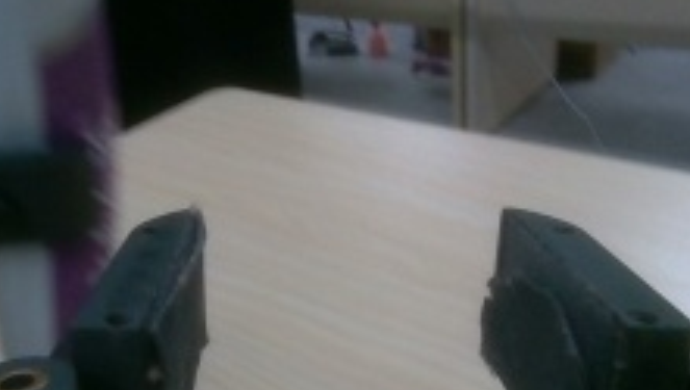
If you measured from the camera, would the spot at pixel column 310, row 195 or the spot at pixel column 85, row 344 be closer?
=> spot at pixel column 85, row 344
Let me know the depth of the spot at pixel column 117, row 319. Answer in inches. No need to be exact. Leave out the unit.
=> 3
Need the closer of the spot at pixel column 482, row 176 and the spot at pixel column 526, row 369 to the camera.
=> spot at pixel column 526, row 369
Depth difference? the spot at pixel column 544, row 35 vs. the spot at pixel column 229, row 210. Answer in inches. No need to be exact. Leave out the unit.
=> 44
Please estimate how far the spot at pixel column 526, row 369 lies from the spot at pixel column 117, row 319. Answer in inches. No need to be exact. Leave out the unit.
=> 2
